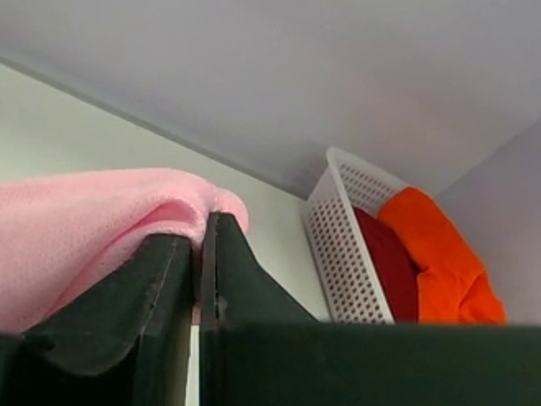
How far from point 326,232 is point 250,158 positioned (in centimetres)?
16.0

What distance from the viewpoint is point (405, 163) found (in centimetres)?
102.9

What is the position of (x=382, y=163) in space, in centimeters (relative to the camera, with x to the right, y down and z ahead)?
(17.3, -6.3, 101.7)

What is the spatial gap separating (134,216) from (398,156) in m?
0.902

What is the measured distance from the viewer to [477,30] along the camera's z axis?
850 millimetres

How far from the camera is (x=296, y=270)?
0.861 m

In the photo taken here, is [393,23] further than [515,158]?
No

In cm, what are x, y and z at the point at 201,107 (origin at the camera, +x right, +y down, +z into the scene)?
(-9.3, -12.8, 85.2)

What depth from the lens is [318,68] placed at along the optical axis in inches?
33.14

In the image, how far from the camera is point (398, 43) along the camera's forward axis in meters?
0.839

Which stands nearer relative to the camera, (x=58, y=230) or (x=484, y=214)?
(x=58, y=230)

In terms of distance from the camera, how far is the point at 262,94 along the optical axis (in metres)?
0.857

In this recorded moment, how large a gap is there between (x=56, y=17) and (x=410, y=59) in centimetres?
46.1

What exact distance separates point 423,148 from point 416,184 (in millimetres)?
86

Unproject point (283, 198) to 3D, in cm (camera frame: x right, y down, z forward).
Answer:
(1.8, -0.8, 95.0)

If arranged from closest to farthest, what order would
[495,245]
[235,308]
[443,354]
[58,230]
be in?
[443,354] → [235,308] → [58,230] → [495,245]

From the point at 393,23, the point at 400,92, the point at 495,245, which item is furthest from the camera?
the point at 495,245

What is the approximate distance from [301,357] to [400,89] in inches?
35.45

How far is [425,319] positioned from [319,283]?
5.53 inches

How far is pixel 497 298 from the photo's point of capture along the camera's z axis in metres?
0.922

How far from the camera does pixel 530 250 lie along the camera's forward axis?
0.962 metres

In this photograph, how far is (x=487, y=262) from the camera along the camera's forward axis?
3.307 ft
